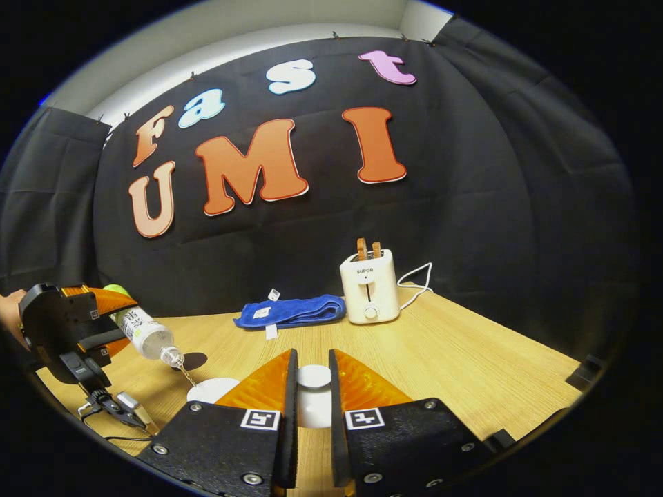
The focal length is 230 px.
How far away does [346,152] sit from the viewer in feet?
1.914

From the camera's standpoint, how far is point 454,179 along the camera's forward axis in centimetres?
56.8

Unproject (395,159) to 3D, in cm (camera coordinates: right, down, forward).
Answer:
(19.1, -29.4, 57.7)

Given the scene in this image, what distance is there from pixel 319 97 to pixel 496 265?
845 mm

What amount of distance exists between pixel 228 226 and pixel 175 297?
38.0cm

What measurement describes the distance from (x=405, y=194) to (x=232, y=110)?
27.20 inches

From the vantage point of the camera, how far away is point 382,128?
0.566 metres

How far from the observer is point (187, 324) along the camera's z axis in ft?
1.879

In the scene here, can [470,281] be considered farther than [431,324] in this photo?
Yes

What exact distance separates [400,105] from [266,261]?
2.386 feet

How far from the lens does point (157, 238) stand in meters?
0.624

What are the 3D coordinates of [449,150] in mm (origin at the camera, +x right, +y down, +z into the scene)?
(379, -345, 557)

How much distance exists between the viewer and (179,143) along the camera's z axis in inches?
23.83

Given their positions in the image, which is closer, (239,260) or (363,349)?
(363,349)

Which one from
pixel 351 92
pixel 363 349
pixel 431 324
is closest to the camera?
pixel 363 349

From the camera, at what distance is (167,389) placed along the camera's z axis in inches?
8.36

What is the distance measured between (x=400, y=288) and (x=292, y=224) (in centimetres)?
37.4

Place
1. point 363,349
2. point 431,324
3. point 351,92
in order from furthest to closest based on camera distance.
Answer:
point 351,92 → point 431,324 → point 363,349

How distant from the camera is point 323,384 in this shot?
10.1cm

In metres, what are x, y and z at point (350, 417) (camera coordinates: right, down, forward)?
(0.010, 0.075, 0.062)

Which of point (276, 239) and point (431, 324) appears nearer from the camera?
point (431, 324)

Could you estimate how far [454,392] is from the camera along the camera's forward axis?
16.6cm

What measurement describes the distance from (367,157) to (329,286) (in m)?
0.443
